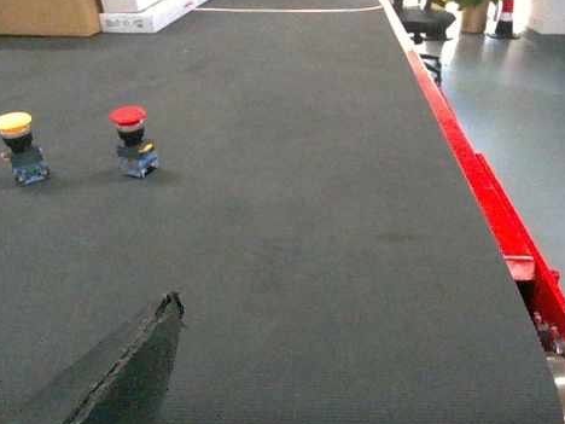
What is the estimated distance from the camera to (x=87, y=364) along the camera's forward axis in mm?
79

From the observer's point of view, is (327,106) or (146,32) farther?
(146,32)

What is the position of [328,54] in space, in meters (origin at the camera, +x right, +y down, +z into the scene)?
(0.103, -0.349, 1.062)

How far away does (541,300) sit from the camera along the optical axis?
42.9 cm

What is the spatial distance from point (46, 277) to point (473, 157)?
0.513 meters

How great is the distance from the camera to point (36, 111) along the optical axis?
0.817m

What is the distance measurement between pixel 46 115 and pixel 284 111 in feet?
1.231

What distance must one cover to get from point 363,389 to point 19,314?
0.945 feet

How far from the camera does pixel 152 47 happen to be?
1.144 metres

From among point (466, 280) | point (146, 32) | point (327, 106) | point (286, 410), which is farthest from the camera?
point (146, 32)

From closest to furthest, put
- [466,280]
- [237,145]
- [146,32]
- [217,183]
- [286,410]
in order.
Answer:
[286,410] → [466,280] → [217,183] → [237,145] → [146,32]

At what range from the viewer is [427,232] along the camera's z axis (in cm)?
49.0

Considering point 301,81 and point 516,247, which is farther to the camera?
point 301,81

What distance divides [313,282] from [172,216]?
0.609ft

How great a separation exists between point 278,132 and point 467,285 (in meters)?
0.390

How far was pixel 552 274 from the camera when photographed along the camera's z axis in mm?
450

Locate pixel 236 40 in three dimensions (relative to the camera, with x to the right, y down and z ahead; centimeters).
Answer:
(-11.3, -42.1, 118.9)

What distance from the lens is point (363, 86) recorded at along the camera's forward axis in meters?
0.879

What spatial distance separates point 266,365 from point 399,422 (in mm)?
103

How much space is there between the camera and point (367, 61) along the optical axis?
101.0 cm

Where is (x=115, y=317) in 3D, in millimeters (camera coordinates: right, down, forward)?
(-136, 86, 415)

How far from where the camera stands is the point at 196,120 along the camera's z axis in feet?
2.525

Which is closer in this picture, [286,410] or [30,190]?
[286,410]
